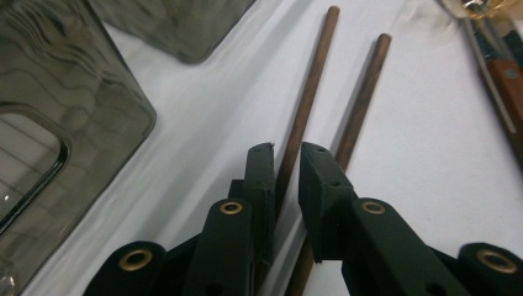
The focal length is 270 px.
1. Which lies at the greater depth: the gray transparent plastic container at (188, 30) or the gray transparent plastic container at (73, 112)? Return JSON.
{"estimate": "gray transparent plastic container at (188, 30)"}
